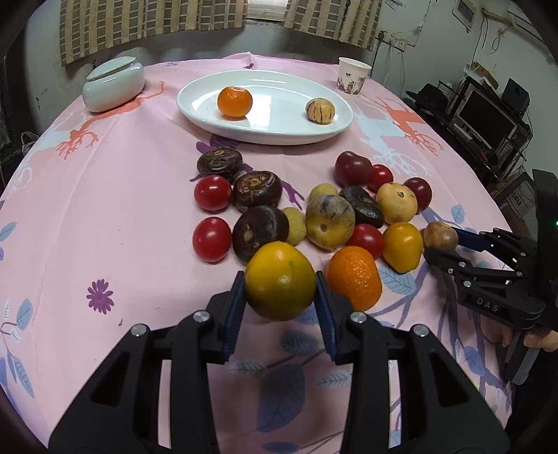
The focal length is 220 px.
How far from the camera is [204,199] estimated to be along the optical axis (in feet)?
0.519

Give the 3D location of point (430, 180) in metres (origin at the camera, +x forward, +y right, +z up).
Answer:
(0.258, 0.227, 0.061)

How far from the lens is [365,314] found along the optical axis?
76mm

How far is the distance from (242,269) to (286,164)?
0.123m

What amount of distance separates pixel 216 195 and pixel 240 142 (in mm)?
99

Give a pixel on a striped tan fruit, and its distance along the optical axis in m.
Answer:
(320,110), 0.260 m

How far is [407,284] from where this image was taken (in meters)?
0.160

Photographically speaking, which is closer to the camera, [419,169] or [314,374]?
[314,374]

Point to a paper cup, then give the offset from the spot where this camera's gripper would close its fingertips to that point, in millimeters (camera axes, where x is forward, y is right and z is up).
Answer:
(352, 75), offset (220, 152, 337)

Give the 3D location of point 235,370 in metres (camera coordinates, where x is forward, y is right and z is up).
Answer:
(0.107, -0.027, -0.091)

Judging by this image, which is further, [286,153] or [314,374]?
[286,153]

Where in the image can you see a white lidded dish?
[113,83]

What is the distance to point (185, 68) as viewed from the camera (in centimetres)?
37.9

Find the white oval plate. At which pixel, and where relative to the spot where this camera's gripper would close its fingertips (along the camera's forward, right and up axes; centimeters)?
[264,134], offset (6.7, -1.3, 11.9)

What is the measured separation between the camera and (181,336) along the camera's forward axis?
0.062 m

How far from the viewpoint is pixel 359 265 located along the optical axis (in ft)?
0.405

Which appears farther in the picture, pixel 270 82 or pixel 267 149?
pixel 270 82

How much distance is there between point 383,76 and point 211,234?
1.363 m

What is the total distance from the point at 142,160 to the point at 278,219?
0.561 feet

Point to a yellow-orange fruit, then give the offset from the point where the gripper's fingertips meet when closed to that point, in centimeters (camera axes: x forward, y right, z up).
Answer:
[280,281], offset (-3.4, 0.1, 0.7)

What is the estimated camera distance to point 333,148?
257mm

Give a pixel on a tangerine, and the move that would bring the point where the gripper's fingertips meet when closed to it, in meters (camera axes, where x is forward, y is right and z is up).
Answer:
(235,102), offset (0.102, -0.054, 0.182)

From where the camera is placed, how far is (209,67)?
0.393 m
